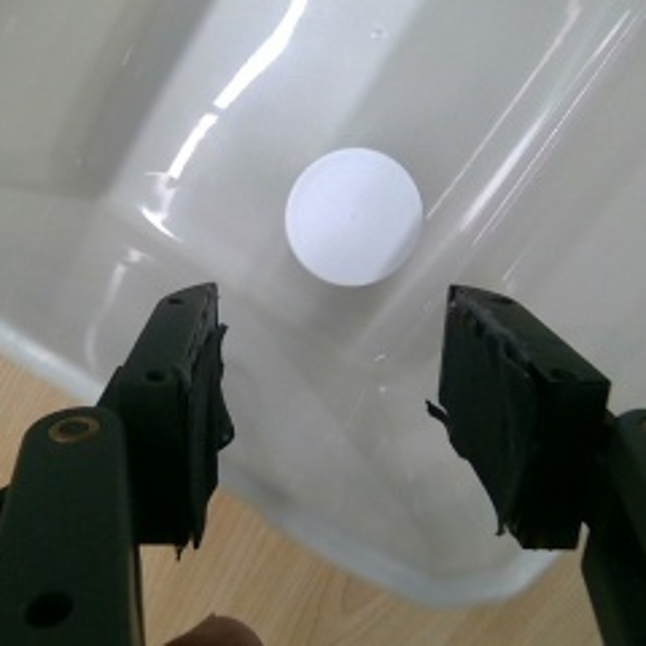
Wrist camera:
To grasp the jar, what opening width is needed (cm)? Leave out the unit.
4.2
